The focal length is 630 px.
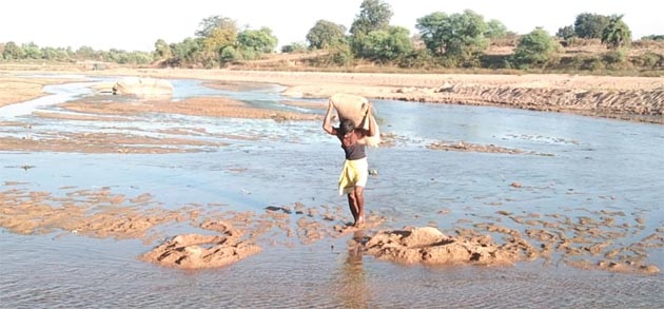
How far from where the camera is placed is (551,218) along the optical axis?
8.36 meters

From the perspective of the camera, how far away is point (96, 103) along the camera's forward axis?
27.3 meters

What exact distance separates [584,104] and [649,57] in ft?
80.8

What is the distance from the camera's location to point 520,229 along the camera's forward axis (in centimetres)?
776

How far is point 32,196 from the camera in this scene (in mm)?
8805

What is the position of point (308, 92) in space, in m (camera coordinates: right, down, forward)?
(-1.57, -4.11, 41.56)

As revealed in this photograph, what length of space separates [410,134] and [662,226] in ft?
36.8

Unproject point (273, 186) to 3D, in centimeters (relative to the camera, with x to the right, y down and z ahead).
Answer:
(-96, 52, 1030)

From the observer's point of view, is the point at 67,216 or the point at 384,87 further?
the point at 384,87

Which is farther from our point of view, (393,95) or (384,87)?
(384,87)

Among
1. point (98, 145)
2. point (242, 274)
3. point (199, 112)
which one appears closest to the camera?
point (242, 274)

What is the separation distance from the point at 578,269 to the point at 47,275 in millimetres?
5062

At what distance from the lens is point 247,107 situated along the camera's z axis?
28.6 meters

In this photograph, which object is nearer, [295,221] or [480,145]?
[295,221]

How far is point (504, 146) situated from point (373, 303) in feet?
39.9

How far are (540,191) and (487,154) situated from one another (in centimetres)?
457

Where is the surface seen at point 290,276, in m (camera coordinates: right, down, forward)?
(-0.39, 1.15, 5.89)

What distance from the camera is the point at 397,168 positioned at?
41.1ft

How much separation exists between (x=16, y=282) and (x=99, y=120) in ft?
51.1

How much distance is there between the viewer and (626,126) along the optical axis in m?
22.2

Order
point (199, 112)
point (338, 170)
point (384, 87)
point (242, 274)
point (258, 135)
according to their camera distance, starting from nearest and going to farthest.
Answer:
1. point (242, 274)
2. point (338, 170)
3. point (258, 135)
4. point (199, 112)
5. point (384, 87)

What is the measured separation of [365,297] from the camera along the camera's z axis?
538cm

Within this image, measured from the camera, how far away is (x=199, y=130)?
60.7 feet
